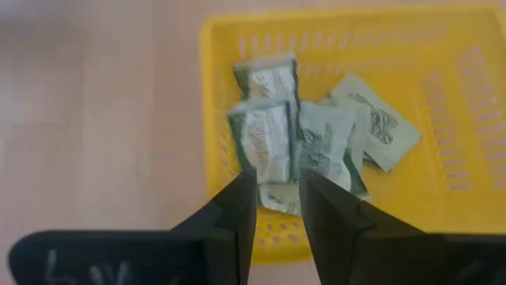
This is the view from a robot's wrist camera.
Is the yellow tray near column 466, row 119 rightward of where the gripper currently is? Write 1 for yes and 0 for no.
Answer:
1
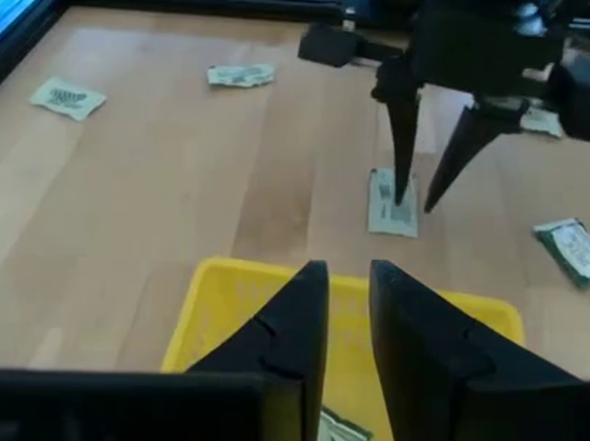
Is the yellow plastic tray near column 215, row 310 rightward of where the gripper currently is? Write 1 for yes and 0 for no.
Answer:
0
